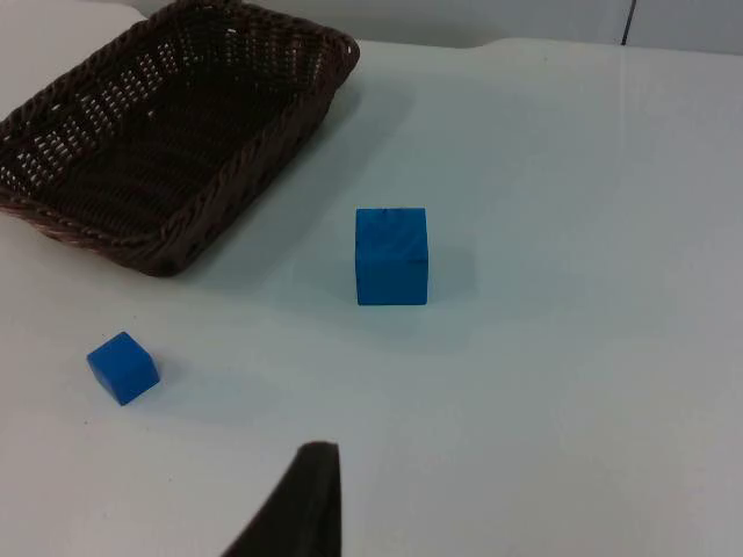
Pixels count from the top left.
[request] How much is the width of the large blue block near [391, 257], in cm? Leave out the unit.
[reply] 4.8
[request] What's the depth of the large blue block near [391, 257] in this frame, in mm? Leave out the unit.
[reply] 468
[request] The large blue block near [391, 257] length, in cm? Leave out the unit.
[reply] 6.8
